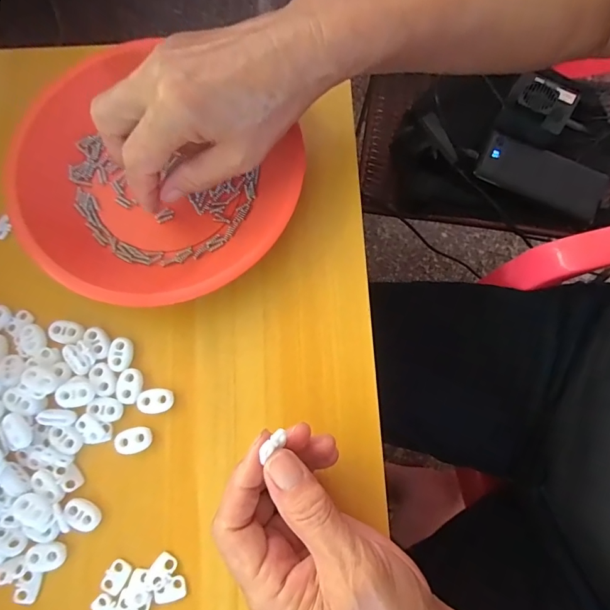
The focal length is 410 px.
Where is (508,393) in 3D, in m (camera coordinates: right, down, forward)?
(0.195, 0.085, 0.383)

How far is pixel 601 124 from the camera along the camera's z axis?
0.520m

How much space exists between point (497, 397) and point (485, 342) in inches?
2.12

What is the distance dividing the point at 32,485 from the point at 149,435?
0.234 ft

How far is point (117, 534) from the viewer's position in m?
0.245

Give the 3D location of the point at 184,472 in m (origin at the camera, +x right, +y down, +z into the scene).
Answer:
(-0.076, 0.106, 0.257)

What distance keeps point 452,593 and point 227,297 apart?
0.357 metres

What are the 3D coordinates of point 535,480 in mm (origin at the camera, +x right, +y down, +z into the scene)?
(210, 160, 361)

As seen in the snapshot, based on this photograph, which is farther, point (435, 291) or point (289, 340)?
point (435, 291)

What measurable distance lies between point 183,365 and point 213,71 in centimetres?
17.2

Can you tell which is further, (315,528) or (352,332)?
(352,332)

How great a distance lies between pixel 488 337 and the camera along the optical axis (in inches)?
15.60

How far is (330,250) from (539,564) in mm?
364

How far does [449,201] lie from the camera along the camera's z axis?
0.508m

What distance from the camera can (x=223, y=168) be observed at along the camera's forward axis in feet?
0.825

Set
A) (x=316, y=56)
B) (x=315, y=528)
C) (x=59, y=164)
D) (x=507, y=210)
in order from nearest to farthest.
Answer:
1. (x=315, y=528)
2. (x=316, y=56)
3. (x=59, y=164)
4. (x=507, y=210)

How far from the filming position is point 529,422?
0.373 m

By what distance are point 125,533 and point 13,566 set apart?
0.064 metres

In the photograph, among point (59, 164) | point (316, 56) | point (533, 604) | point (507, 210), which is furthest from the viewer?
point (507, 210)

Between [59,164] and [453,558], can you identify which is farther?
[453,558]

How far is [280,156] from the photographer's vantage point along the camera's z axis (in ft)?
0.977

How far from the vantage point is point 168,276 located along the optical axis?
28.3cm

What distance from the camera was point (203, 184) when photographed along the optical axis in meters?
0.260
